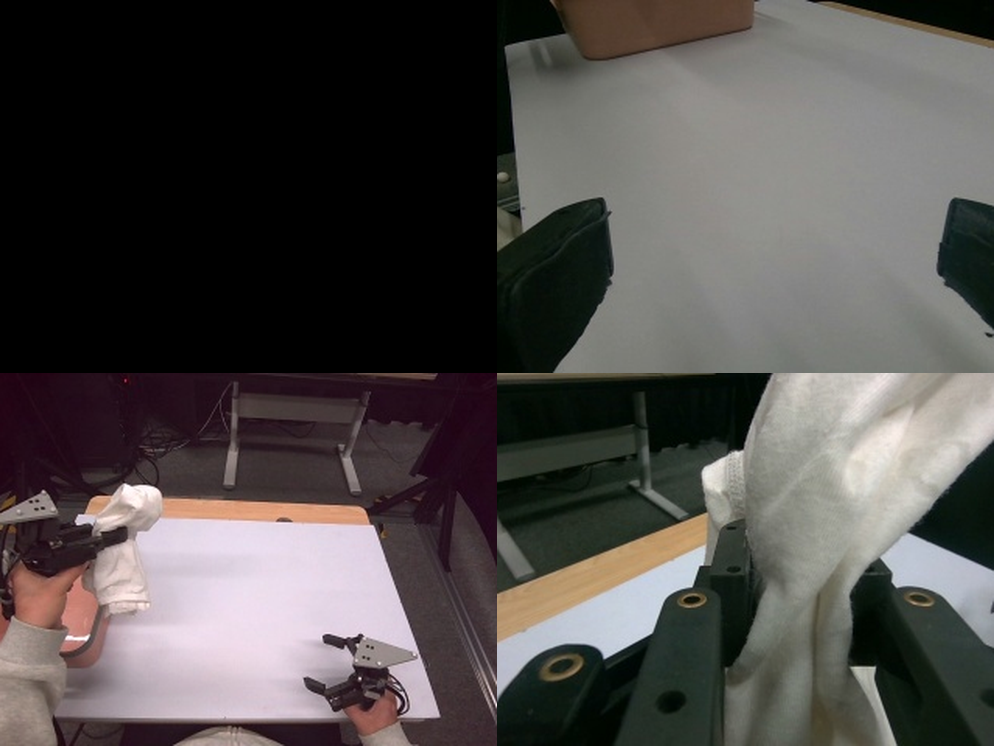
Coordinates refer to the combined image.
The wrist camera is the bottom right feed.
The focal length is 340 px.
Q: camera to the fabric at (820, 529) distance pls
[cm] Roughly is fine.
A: 7 centimetres
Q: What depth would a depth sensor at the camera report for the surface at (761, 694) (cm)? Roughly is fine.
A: 9 centimetres
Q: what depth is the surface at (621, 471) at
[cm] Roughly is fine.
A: 236 centimetres
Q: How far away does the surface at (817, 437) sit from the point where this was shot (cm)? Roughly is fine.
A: 7 centimetres
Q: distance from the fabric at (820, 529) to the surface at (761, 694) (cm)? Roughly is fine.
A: 5 centimetres
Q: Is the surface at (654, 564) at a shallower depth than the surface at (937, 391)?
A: no
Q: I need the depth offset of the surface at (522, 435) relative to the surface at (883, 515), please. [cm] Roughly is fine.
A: 172 centimetres
